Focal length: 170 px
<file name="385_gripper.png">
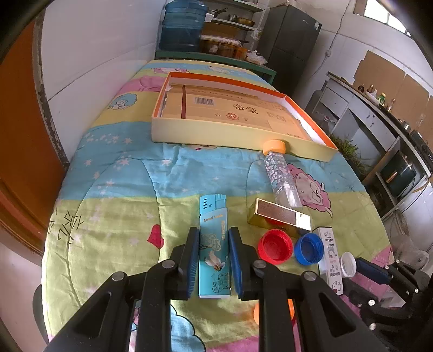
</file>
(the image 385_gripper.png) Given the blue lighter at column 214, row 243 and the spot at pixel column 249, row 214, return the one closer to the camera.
The blue lighter at column 214, row 243
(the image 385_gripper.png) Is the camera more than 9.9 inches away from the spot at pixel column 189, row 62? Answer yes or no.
Yes
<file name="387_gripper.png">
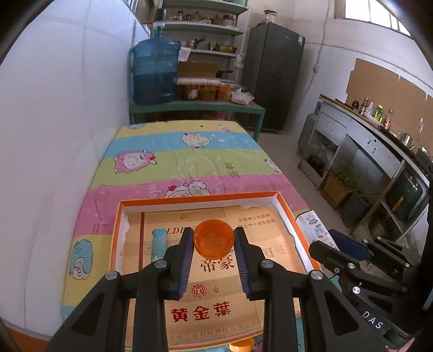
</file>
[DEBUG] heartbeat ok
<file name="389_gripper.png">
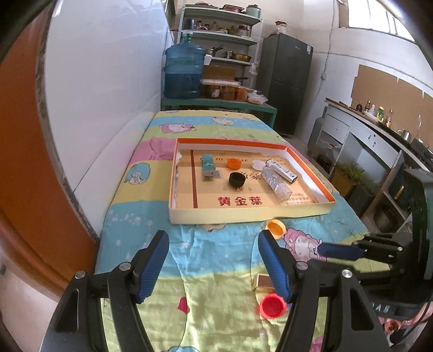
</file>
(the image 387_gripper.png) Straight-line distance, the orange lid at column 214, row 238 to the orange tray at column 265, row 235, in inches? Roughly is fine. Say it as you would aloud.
Seven inches
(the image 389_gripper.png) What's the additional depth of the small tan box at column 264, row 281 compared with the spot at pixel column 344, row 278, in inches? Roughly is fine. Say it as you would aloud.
Four inches
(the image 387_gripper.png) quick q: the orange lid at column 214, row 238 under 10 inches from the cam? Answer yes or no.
Yes
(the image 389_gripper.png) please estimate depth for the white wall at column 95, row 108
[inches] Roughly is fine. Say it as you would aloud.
Seven inches
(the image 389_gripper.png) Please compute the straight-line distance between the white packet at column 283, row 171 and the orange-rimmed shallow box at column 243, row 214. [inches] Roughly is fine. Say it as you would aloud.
Seven inches
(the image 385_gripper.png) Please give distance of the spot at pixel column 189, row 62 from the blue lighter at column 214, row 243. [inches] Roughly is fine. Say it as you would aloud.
Twenty-eight inches
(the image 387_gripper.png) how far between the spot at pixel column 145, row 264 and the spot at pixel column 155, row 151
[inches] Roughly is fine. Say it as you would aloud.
Thirteen inches
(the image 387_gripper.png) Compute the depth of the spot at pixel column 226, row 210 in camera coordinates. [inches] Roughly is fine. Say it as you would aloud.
Twelve inches
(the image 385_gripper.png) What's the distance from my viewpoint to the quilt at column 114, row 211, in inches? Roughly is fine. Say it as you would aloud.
Five inches
